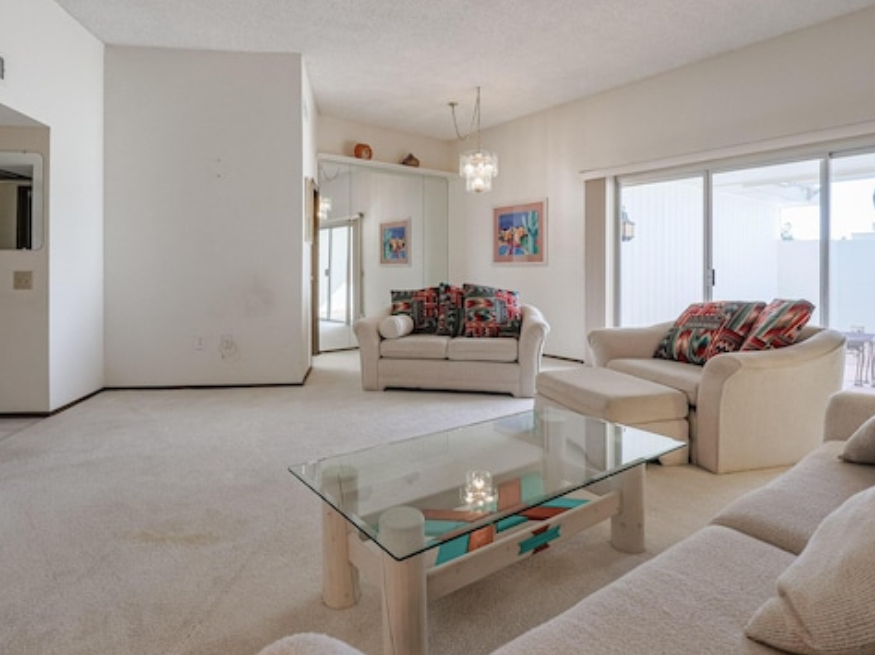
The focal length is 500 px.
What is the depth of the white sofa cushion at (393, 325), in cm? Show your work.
Opposite edges: (377, 327), (413, 327)
True span: about 31.7 cm
Span in pixels = 413 - 377 = 36 px
Distance from the camera = focal length * true span / span in pixels = 500 * 31.7 / 36 = 440.3 cm
